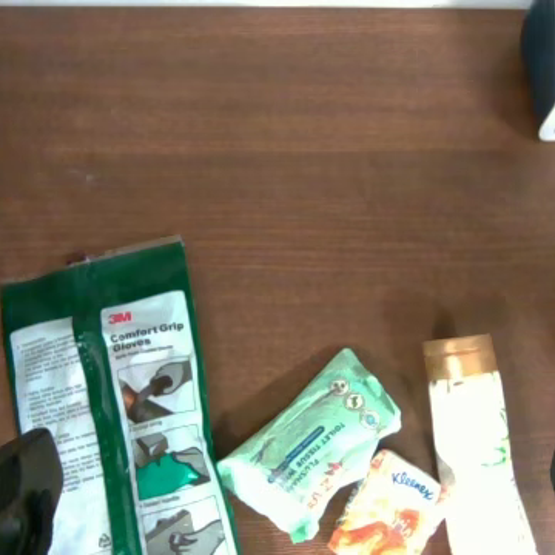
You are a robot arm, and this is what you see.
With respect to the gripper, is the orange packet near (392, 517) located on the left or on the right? Right, judging by the image.
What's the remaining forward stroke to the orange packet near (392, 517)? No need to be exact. The orange packet near (392, 517) is 15 centimeters ahead.
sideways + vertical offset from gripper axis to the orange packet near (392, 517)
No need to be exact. Move the gripper 5 centimeters right and 21 centimeters down.
